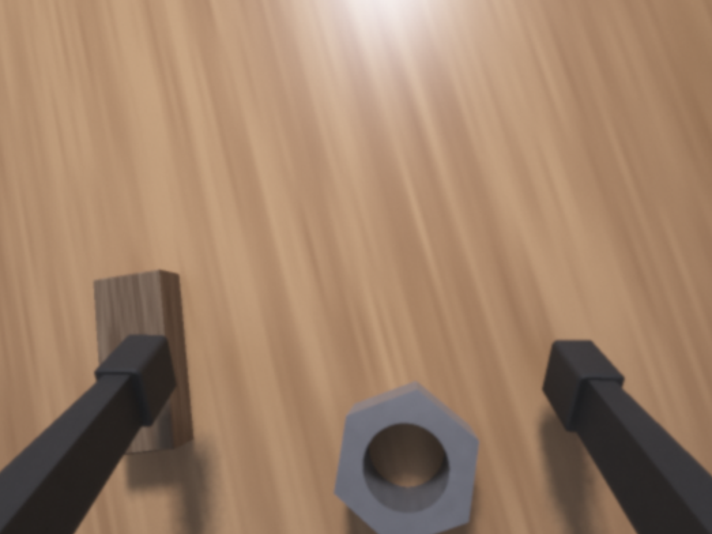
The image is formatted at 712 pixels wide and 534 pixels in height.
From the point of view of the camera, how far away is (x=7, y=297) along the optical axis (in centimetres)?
14.0

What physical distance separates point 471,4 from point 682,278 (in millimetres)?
99

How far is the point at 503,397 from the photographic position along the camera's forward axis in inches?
4.62

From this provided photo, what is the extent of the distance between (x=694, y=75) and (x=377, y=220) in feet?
0.319

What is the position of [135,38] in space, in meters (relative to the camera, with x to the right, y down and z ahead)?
(-0.073, -0.075, 0.147)

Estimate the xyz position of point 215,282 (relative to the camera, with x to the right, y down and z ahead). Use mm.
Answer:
(-42, 5, 132)

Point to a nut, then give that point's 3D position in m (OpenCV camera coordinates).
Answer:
(407, 503), at (0.013, 0.059, 0.106)

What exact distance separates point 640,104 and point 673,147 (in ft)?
0.050

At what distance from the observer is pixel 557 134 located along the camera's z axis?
0.125 metres

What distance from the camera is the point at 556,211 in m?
0.122

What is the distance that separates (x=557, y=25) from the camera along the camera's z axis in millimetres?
130

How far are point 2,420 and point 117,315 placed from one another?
0.056m

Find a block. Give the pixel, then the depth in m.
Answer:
[149,315], 0.121 m

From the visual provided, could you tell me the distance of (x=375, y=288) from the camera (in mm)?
126

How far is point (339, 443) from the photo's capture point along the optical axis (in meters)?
0.121

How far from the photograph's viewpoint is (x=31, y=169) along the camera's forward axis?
0.145 m
